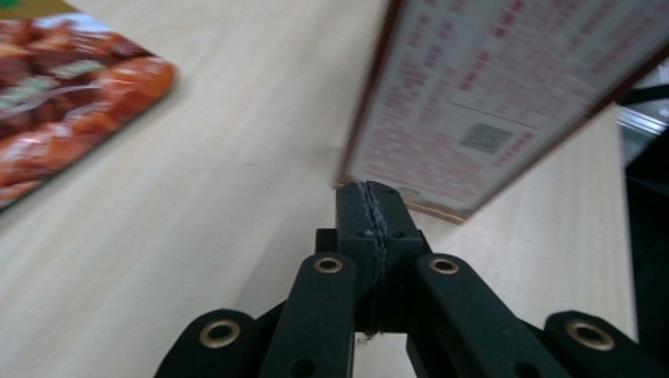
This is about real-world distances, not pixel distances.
As the crow flies, the point at (360,112) to the point at (417,107) is 18 mm.
From the lens, the point at (163,163) is about 142 mm away.
The point at (483,227) is at a depth of 150 mm.
Looking through the camera, the point at (417,107) is about 104 mm away.
The camera's distance to the point at (114,344) comes out to 109 mm.
In this image, the depth of the point at (360,112) is roughly 111 mm.
Of the point at (70,254) and the point at (347,54), the more remote from the camera is the point at (347,54).
